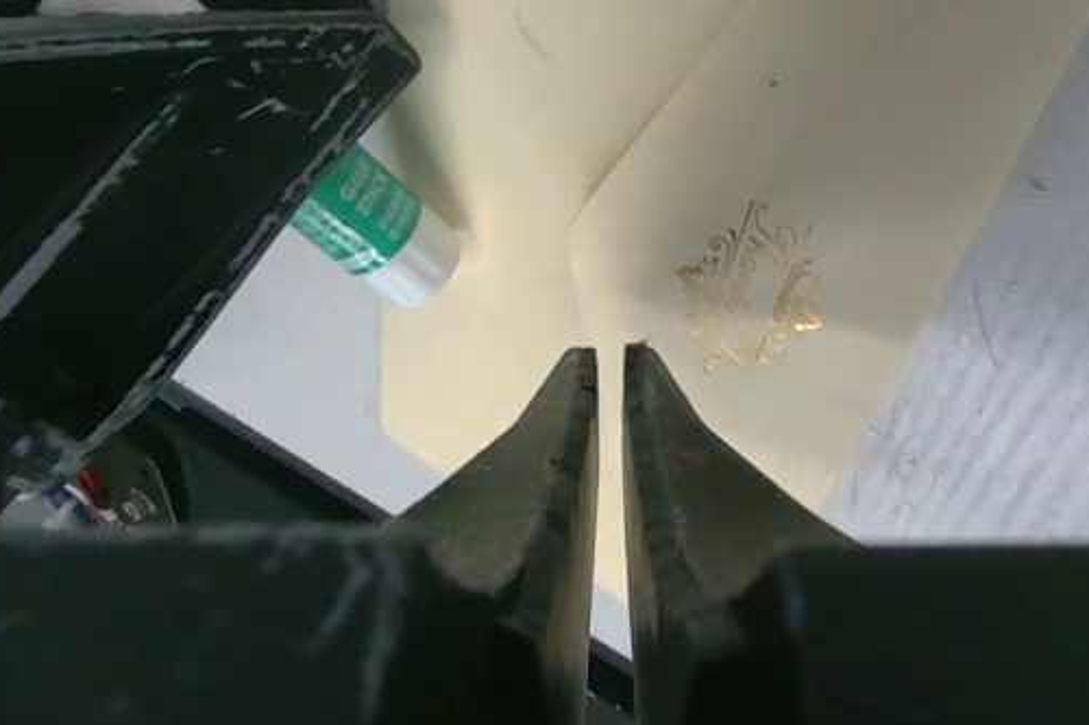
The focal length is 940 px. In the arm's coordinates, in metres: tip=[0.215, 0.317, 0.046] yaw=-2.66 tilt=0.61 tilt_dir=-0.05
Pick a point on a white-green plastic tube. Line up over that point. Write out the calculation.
White-green plastic tube: at (362, 216)
Spot straight below the gripper: (690, 278)
Error right in the image ≈ -0.053 m
Error up in the image ≈ 0.011 m
Image right, in the arm's axes = (cos(yaw), sin(yaw)) = (cos(-2.66), sin(-2.66)) = (-0.886, -0.463)
Image up, in the arm's axes = (-sin(yaw), cos(yaw)) = (0.463, -0.886)
Move = error right * image right + error up * image up = -0.053 * (-0.886, -0.463) + 0.011 * (0.463, -0.886) = (0.052, 0.015) m
New position = tip + move = (0.215, 0.317) + (0.052, 0.015) = (0.267, 0.332) m
Distance to move = sqrt(0.052^2 + 0.015^2) = 0.054 m
Lined up before moving (within 0.02 m)? 0.054 >= 0.02, so no
